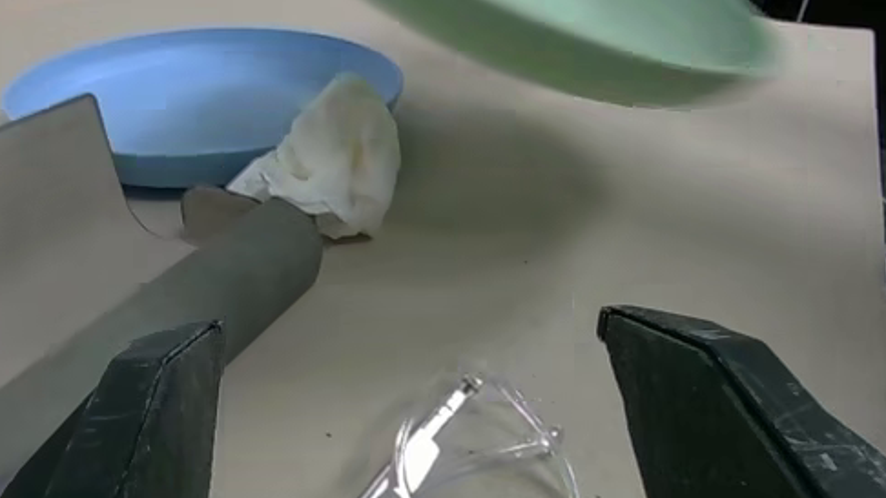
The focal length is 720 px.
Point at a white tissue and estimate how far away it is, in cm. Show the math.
Location: (334, 165)
Edge pixels: (291, 130), (381, 220)
Size in pixels = √((381 − 291)² + (220 − 130)²) = 127 px
Physical size ≈ 4.6 cm
Depth = focal length × physical size / size in pixels = 720 × 4.6 / 127 = 26.1 cm
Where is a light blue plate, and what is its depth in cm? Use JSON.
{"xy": [192, 101], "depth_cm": 38.5}
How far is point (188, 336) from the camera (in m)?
0.093
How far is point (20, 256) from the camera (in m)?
0.235
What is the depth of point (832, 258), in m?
0.266
